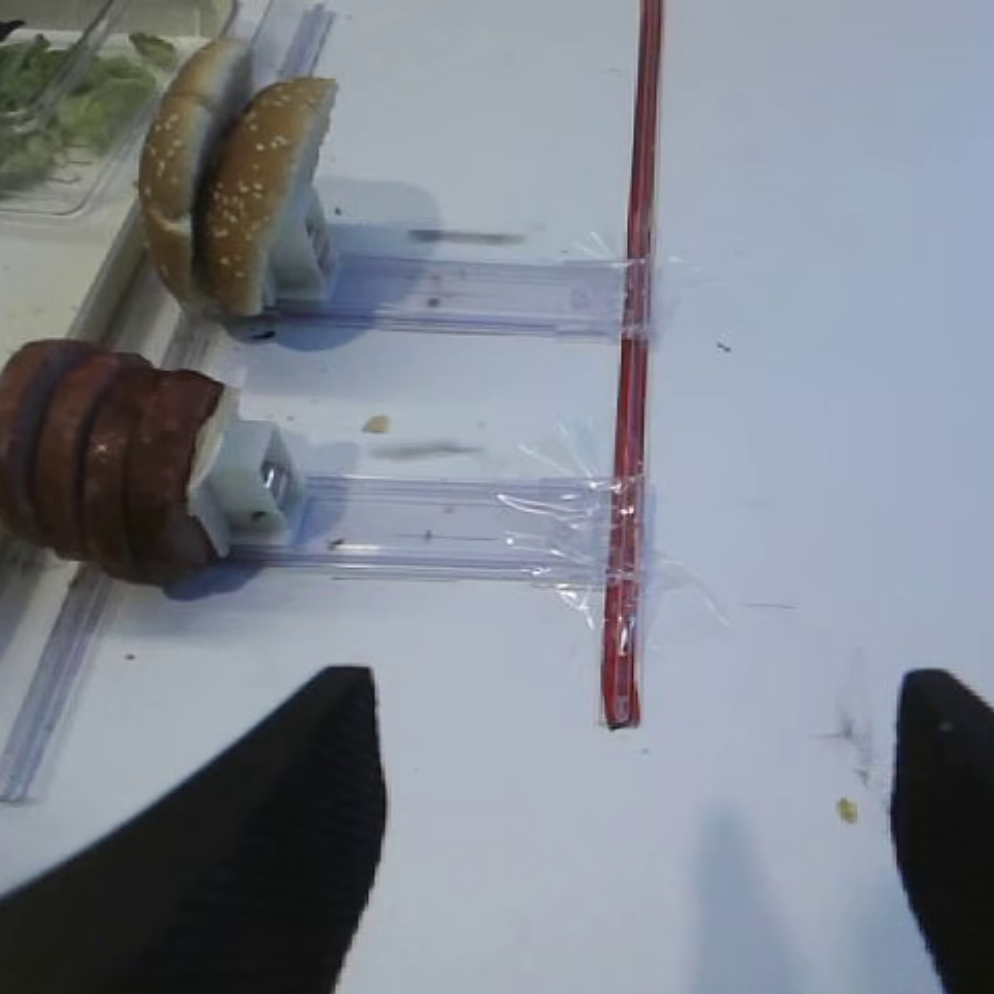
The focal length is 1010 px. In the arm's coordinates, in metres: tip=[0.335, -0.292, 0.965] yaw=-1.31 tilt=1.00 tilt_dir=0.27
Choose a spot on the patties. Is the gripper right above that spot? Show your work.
Patties: at (96, 458)
Spot straight below the gripper: (639, 986)
Error right in the picture ≈ -0.149 m
Error up in the picture ≈ 0.120 m
Picture right, in the arm's axes = (cos(yaw), sin(yaw)) = (cos(-1.31), sin(-1.31)) = (0.258, -0.966)
Picture up, in the arm's axes = (-sin(yaw), cos(yaw)) = (0.966, 0.258)
Move = error right × picture right + error up × picture up = -0.149 × (0.258, -0.966) + 0.120 × (0.966, 0.258) = (0.077, 0.175) m
Goal = tip + move = (0.335, -0.292) + (0.077, 0.175) = (0.412, -0.117) m
Distance to move = √(0.077² + 0.175²) = 0.191 m
Lined up (within 0.02 m)? 0.191 ≥ 0.02, so no
